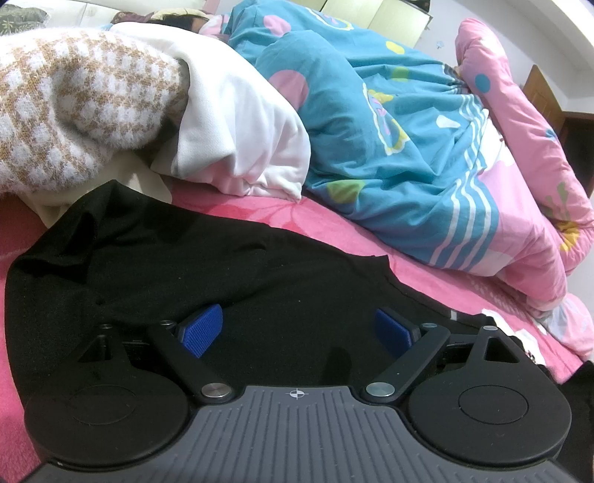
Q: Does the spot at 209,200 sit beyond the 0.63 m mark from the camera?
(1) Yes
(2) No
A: (2) No
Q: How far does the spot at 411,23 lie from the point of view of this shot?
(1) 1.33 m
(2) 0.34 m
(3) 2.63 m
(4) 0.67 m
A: (1) 1.33 m
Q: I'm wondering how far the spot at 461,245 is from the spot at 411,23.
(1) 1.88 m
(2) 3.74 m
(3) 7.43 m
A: (1) 1.88 m
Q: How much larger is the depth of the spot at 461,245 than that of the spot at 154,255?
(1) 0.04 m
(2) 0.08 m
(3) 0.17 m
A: (3) 0.17 m
